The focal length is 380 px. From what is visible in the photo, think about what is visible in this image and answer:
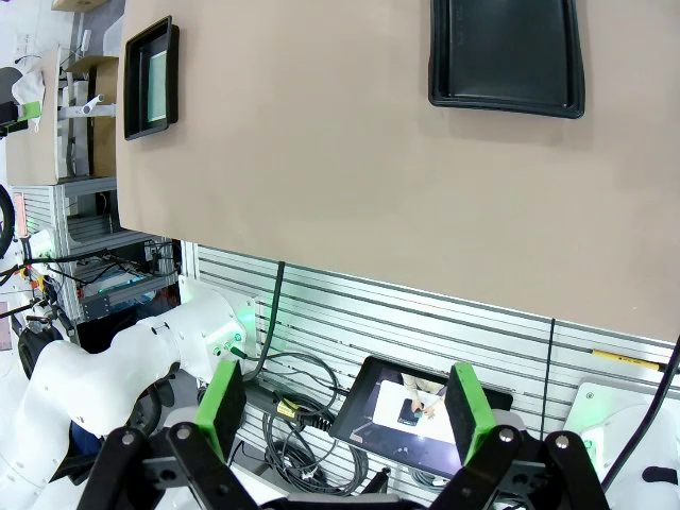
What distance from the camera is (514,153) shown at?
31.6cm

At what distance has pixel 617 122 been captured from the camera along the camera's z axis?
0.257 m

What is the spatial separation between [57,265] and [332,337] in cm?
136.5

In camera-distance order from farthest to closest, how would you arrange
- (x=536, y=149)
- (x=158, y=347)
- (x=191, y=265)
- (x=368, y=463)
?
(x=191, y=265)
(x=368, y=463)
(x=158, y=347)
(x=536, y=149)

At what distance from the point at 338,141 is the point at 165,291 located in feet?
6.834

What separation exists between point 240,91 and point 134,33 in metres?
0.342

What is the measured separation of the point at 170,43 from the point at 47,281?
4.800ft

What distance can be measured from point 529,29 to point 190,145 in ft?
1.557

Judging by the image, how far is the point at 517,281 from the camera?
1.122 feet

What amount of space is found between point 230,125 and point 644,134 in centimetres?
48.4

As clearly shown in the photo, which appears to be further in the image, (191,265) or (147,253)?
(147,253)

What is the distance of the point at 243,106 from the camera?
45.8 cm

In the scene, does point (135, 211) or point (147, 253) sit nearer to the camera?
point (135, 211)

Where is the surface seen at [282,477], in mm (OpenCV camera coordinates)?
(-131, 485, 775)

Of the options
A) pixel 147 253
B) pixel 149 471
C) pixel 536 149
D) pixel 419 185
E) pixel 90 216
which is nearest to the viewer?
pixel 149 471

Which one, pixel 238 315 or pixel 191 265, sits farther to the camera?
pixel 191 265

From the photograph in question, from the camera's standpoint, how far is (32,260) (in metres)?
1.207

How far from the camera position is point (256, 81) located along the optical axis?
1.436 feet

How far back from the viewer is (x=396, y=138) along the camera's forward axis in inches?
14.57

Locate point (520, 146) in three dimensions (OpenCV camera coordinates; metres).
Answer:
(0.166, -0.110, 0.311)

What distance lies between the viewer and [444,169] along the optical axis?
35.4 centimetres

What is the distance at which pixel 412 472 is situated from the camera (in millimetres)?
615

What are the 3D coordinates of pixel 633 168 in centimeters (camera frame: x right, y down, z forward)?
(26.3, -8.7, 25.9)
